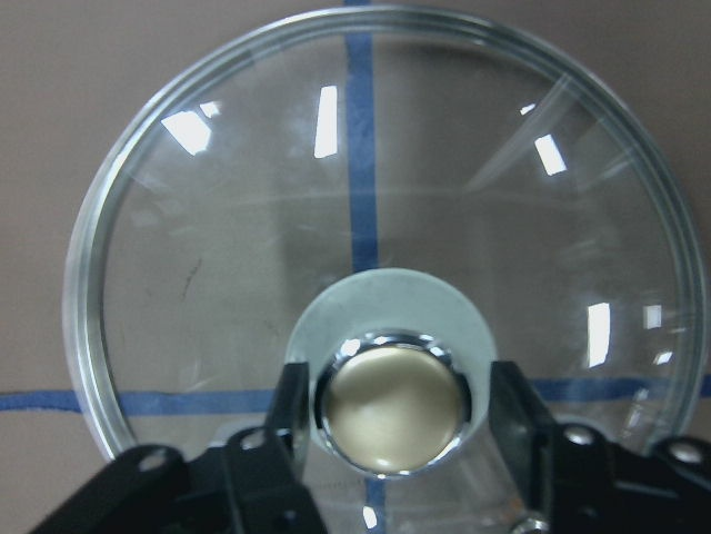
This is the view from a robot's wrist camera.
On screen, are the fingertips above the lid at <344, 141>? no
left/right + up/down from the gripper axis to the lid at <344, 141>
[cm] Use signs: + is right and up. -1.9, +7.5
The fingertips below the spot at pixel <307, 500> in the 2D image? no
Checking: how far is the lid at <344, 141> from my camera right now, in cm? 18.4
